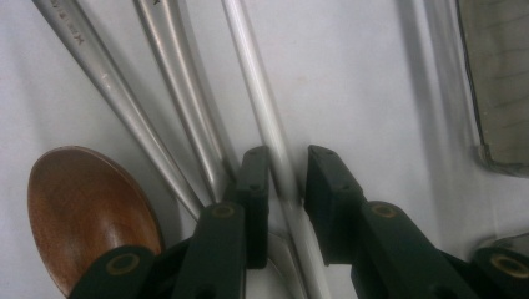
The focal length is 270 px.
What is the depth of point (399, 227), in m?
0.061
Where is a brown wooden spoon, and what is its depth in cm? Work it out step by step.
Location: (80, 212)
Edge pixels: (33, 234), (139, 186)
Span in the image = √((139 − 33)² + (234 − 186)²) = 116 px
Real span ≈ 3.8 cm
Depth = focal length × real span ÷ span in the image = 270 × 3.8 ÷ 116 = 8.8 cm
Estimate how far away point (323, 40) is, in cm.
10.8
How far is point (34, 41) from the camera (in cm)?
10.1
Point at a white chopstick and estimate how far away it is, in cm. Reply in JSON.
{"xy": [253, 69], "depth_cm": 10.7}
